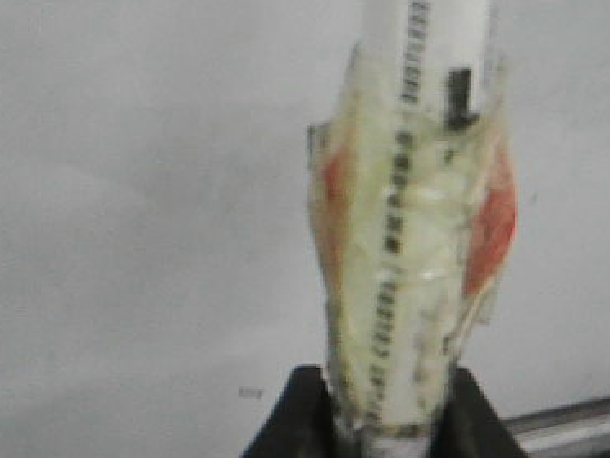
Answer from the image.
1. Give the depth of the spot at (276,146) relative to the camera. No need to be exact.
about 14 centimeters
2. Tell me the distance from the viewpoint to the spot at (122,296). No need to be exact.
about 15 centimeters
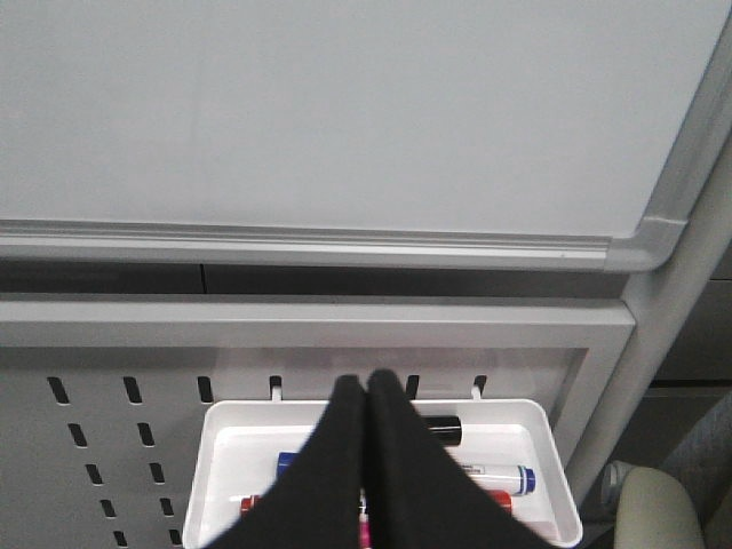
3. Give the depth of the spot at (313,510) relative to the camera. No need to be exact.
about 7 centimeters
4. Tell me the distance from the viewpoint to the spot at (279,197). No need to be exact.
about 31 centimeters
